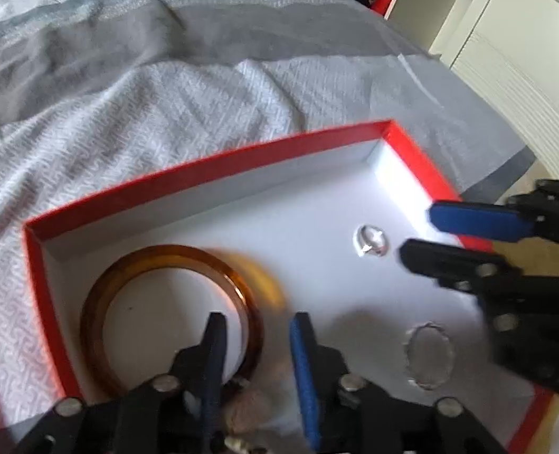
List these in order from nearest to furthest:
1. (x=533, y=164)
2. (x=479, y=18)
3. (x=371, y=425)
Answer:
(x=371, y=425) < (x=533, y=164) < (x=479, y=18)

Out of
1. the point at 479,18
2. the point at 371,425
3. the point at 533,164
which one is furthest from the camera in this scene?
the point at 479,18

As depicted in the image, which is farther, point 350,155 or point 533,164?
point 533,164

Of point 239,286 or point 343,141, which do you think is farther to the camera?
point 343,141

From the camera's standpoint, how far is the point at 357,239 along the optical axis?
179 mm

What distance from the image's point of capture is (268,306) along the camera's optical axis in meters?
0.146

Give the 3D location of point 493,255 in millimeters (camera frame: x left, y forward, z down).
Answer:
(-87, 110, 11)

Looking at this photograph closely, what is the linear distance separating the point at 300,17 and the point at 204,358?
397 millimetres

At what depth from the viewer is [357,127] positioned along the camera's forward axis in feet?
0.577

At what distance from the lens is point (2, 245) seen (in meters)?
0.116

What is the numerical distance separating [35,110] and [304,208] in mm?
191

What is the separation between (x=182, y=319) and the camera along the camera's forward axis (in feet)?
0.429

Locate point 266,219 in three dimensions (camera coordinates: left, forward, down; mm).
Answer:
(7, 169, -4)

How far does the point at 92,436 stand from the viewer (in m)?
0.058

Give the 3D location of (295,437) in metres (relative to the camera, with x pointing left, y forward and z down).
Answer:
(-0.008, 0.118, 0.090)

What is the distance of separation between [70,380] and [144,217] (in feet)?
0.251

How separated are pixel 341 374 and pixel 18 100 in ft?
0.840

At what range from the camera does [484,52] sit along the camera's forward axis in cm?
80.4

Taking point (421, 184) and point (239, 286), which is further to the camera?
point (421, 184)

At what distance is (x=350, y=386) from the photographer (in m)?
0.077

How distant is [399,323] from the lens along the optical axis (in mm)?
160

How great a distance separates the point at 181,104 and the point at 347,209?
12.3cm

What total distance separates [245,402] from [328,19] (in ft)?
1.407
